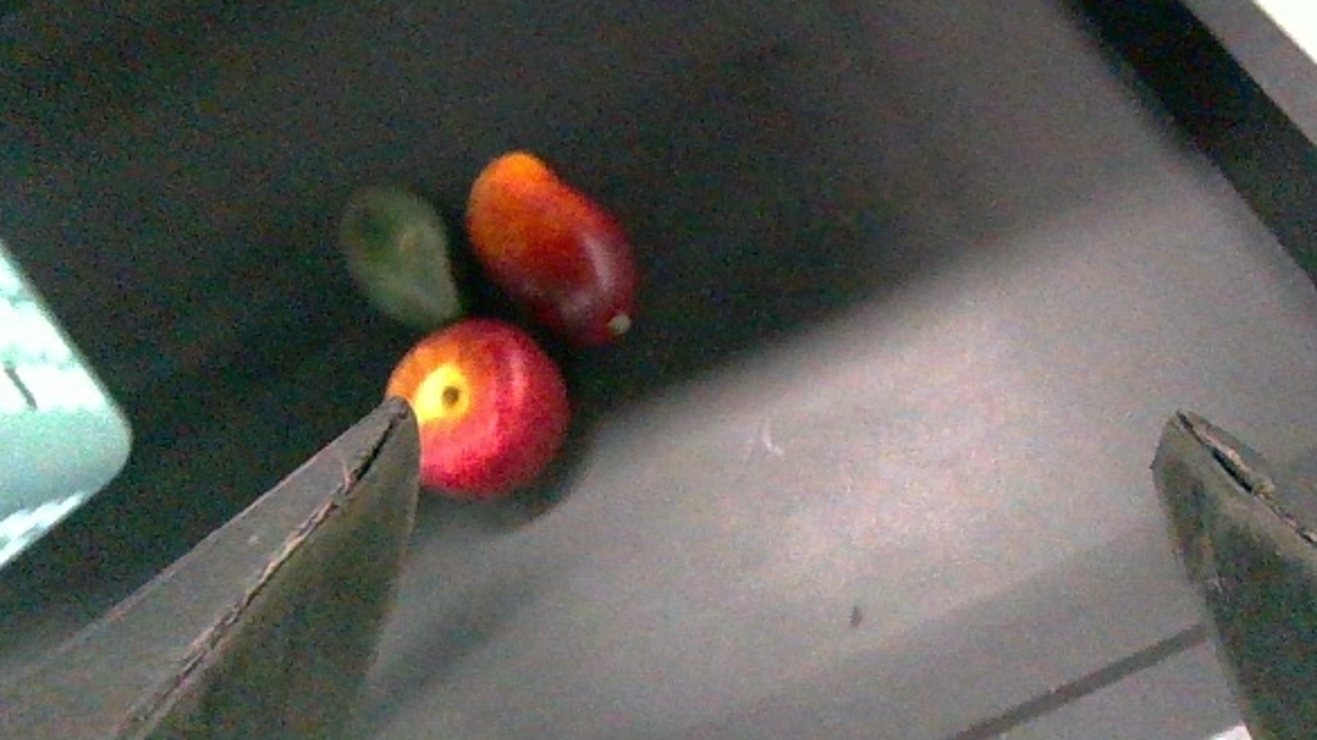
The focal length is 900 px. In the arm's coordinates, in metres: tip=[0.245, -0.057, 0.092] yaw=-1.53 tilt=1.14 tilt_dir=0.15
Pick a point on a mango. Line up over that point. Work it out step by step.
Mango: pixel (551, 244)
Where the gripper would land: (898, 735)
Error right in the picture ≈ -0.139 m
Error up in the picture ≈ 0.199 m
Picture right, in the arm's axes = (cos(yaw), sin(yaw)) = (cos(-1.53), sin(-1.53)) = (0.041, -0.999)
Picture up, in the arm's axes = (-sin(yaw), cos(yaw)) = (0.999, 0.041)
Move = error right × picture right + error up × picture up = -0.139 × (0.041, -0.999) + 0.199 × (0.999, 0.041) = (0.193, 0.147) m
Goal = tip + move = (0.245, -0.057) + (0.193, 0.147) = (0.438, 0.090) m
Length of the move = √(0.193² + 0.147²) = 0.243 m
Lined up already (within 0.02 m)? 0.243 ≥ 0.02, so no
